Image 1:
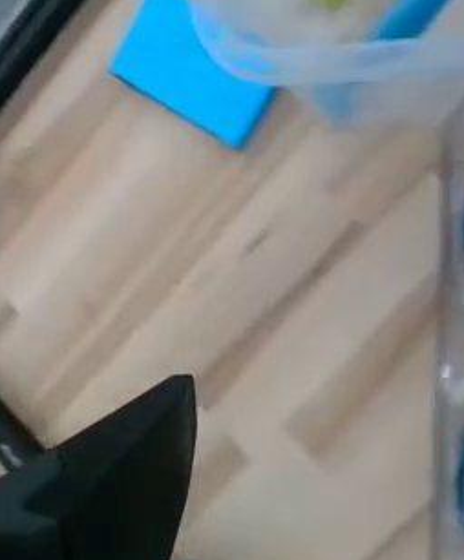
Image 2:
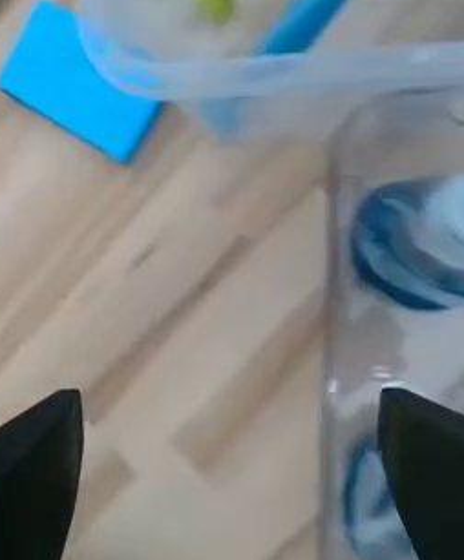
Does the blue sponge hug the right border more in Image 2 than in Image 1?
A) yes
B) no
B
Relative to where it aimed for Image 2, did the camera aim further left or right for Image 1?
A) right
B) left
B
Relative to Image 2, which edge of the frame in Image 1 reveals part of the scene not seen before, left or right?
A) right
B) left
B
